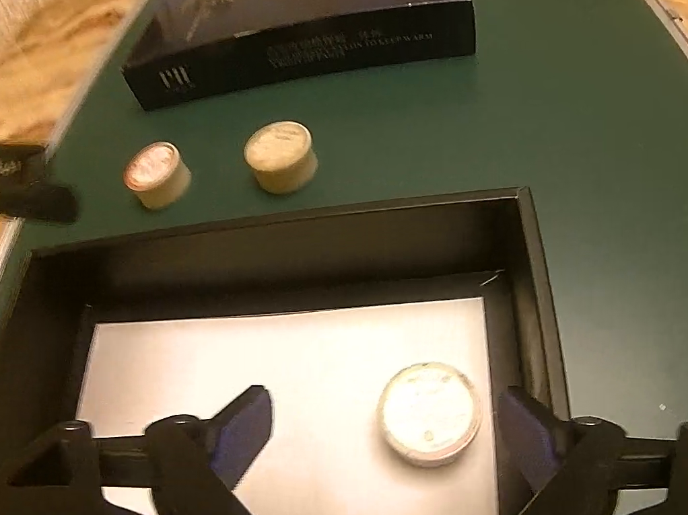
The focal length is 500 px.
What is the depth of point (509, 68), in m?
0.332
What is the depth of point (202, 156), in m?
0.332
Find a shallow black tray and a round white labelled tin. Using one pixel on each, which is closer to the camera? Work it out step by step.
Shallow black tray: pixel (283, 250), depth ≈ 23.2 cm
Round white labelled tin: pixel (429, 415), depth ≈ 19.2 cm
Comparison: 19.2 < 23.2
Closer: round white labelled tin
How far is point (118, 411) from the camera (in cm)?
23.8
